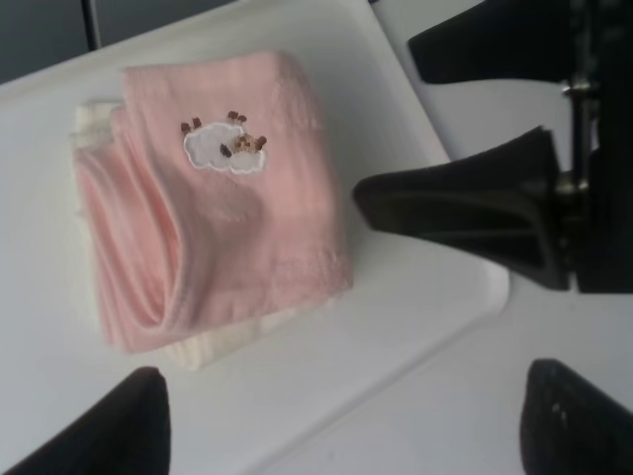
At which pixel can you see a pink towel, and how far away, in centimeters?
[226, 217], 30.2 cm

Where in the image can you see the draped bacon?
I can't find the draped bacon in this picture.

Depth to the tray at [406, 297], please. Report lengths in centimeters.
40.5 cm

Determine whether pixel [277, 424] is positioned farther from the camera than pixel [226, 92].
yes

